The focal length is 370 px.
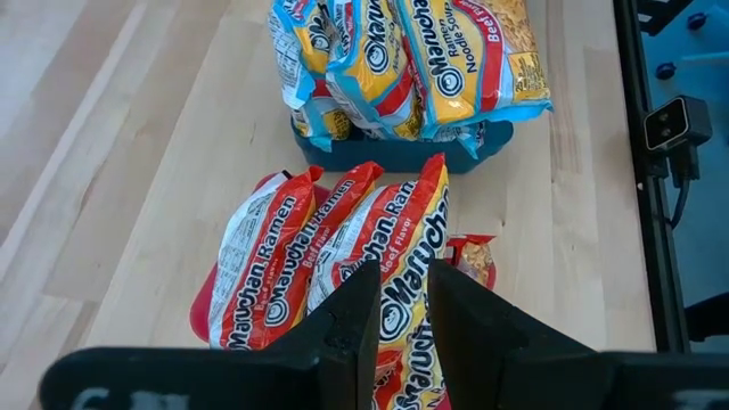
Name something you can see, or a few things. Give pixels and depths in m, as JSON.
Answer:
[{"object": "red packet", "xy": [398, 262], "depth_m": 0.186}]

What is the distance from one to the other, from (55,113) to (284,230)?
0.987ft

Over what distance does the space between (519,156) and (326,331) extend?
0.367 m

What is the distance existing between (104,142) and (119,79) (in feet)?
0.241

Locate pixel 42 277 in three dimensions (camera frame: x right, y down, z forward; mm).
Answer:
(-261, 55, 293)

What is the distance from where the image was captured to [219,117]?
36.1 cm

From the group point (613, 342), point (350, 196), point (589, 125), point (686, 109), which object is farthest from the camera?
point (589, 125)

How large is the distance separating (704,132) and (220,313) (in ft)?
1.462

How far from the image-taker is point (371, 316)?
7.3 cm

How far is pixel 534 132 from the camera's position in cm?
39.5

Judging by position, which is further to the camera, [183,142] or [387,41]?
[183,142]

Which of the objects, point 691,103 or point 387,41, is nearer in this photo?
point 387,41

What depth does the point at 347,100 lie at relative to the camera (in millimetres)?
250

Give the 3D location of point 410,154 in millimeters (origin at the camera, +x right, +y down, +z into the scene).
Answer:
(36, -46, 314)

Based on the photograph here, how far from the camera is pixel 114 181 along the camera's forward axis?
1.074 ft

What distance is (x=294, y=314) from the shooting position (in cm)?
19.1

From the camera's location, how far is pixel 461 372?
0.076m

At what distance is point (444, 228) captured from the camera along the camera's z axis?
0.196 metres
